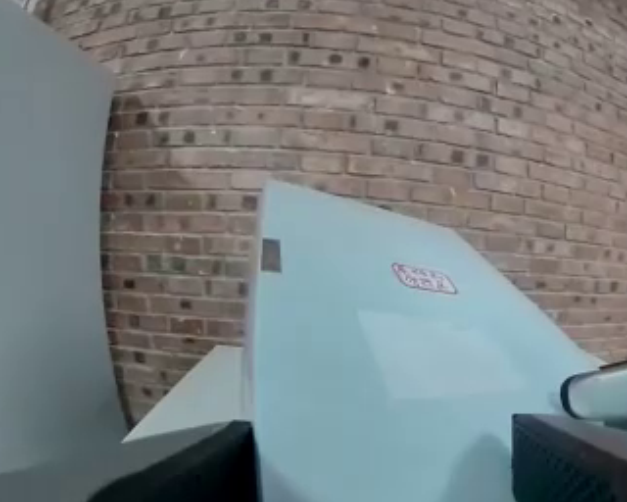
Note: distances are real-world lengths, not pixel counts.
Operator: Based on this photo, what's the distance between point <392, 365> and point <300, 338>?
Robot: The Euclidean distance from point <392, 365> to point <300, 338> measures 35 mm.
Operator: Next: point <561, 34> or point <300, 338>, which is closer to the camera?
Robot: Comparing how far point <561, 34> and point <300, 338> are from the camera, the nearer is point <300, 338>.
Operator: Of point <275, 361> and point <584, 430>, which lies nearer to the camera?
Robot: Between point <275, 361> and point <584, 430>, the one that comes first in depth is point <584, 430>.
